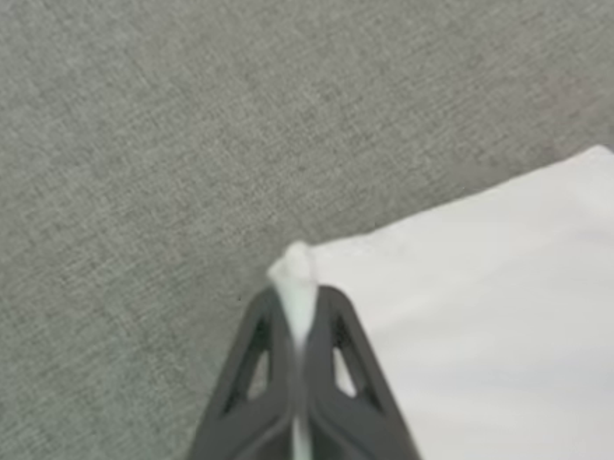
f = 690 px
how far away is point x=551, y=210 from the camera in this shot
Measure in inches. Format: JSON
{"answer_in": 6.5}
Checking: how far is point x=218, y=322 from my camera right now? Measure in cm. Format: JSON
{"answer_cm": 16.4}
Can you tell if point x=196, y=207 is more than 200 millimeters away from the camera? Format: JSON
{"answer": false}
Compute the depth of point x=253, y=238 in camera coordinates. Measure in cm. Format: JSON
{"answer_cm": 17.0}
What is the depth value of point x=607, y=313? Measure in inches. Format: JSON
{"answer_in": 6.3}
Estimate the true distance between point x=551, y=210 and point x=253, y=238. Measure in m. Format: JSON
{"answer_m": 0.071}
